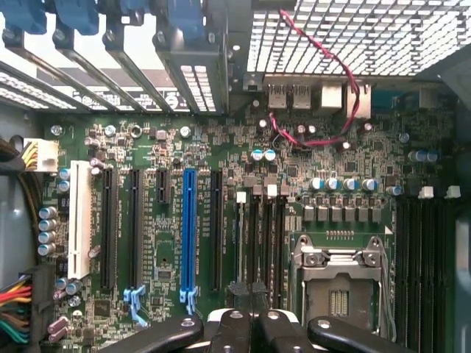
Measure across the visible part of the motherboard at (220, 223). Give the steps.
Physical size: about 27.0 cm
Edges: (54, 230), (397, 216)
Size in the image = sqrt((397 - 54)^2 + (230 - 216)^2) = 343 px
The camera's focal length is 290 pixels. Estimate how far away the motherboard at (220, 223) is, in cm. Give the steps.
Distance from the camera = focal length * physical size / size in the image = 290 * 27.0 / 343 = 22.8 cm
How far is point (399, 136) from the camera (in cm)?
22.9
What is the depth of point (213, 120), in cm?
22.8
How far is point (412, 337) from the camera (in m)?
0.22
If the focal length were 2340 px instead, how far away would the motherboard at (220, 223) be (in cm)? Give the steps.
Distance from the camera = focal length * physical size / size in the image = 2340 * 27.0 / 343 = 184.2 cm
